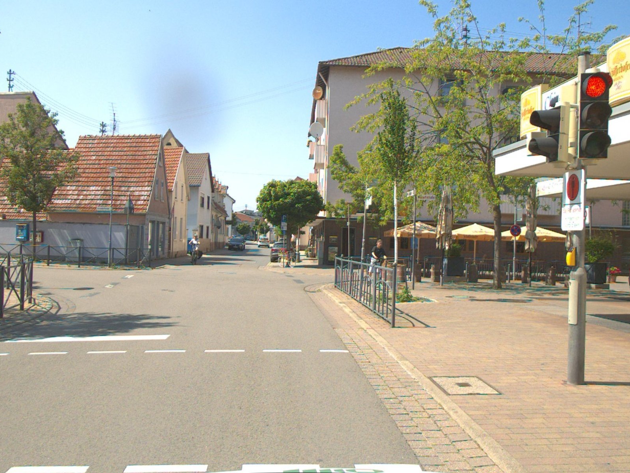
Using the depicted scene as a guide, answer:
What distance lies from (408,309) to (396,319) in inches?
70.9

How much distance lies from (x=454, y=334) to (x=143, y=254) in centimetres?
2969

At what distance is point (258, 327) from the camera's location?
10.6 metres

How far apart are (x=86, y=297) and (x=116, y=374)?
11.0 metres

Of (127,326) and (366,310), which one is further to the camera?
(366,310)

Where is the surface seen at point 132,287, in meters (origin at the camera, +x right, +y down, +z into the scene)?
(-5.75, 1.55, 19.90)

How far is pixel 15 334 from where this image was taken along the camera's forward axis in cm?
1005

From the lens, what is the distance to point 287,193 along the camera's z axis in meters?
37.7

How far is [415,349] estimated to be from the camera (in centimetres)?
855

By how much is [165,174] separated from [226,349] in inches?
1375

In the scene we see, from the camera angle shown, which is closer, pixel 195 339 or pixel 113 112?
pixel 195 339

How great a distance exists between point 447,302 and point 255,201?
2547 centimetres

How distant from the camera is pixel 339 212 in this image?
35648mm

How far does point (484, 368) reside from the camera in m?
7.25

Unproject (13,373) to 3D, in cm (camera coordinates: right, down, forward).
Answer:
(-335, 145, 699)

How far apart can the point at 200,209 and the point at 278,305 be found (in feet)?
146

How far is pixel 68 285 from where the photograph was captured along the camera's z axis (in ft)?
67.8

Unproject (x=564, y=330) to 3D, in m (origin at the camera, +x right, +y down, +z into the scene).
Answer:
(3.96, 1.42, 10.20)

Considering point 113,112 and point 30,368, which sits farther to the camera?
point 113,112

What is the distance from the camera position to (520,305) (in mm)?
13918

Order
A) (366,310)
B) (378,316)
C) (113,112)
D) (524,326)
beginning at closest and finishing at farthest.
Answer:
(524,326) < (378,316) < (366,310) < (113,112)

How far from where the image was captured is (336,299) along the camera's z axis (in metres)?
15.8

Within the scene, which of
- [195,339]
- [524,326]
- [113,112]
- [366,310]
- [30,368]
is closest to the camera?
[30,368]
